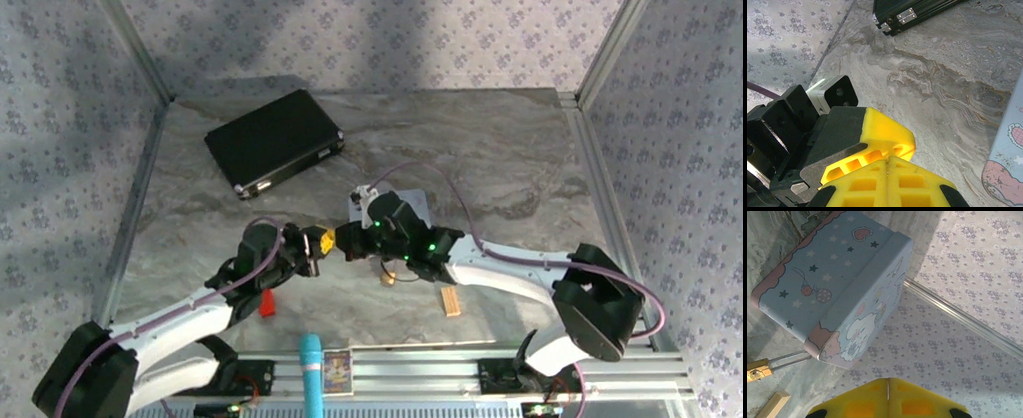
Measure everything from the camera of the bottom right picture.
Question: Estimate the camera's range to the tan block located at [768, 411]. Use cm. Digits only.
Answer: 28.4

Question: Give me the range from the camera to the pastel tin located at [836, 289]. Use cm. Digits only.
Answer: 15.0

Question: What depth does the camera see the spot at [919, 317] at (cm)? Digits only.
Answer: 89.1

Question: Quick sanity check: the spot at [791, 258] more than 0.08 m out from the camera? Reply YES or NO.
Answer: YES

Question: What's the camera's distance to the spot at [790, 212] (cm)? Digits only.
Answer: 14.0

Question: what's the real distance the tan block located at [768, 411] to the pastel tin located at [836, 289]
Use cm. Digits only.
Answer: 24.9

